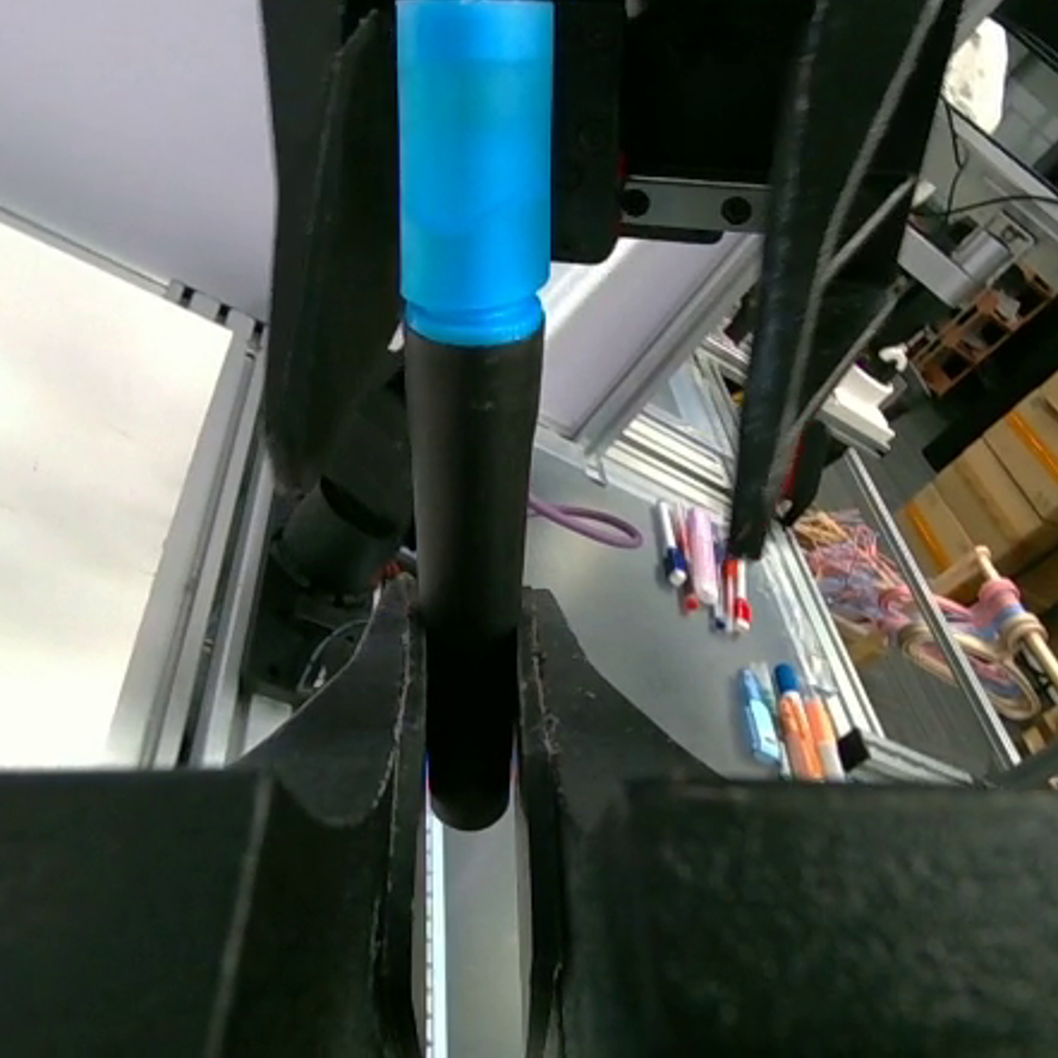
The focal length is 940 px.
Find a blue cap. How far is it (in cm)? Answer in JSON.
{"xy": [475, 53], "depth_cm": 9.1}
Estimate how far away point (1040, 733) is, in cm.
212.5
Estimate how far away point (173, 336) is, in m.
0.653
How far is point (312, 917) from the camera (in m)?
0.050
